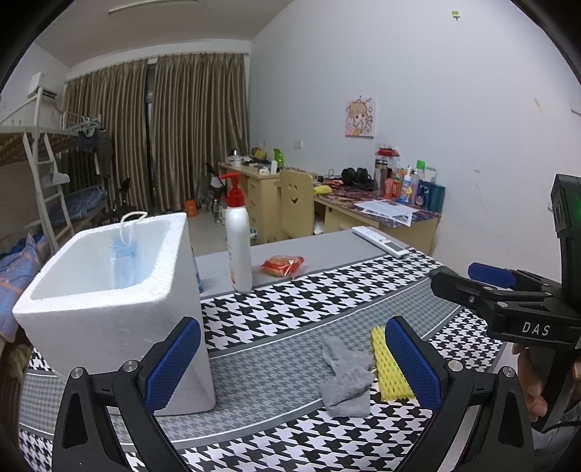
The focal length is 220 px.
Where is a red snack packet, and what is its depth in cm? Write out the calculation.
Location: (279, 266)
Opposite edges: (261, 266), (300, 266)
Size in the image = 300 - 261 = 39 px
Physical size ~ 7.4 cm
Distance from the camera = focal length * physical size / size in the image = 220 * 7.4 / 39 = 41.7 cm
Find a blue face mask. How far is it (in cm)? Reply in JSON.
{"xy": [124, 248], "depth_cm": 21.3}
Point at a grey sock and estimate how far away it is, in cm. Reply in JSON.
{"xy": [345, 392], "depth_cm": 18.7}
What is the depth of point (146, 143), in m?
2.620
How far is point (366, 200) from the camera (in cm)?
102.6
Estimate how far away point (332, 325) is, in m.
0.312
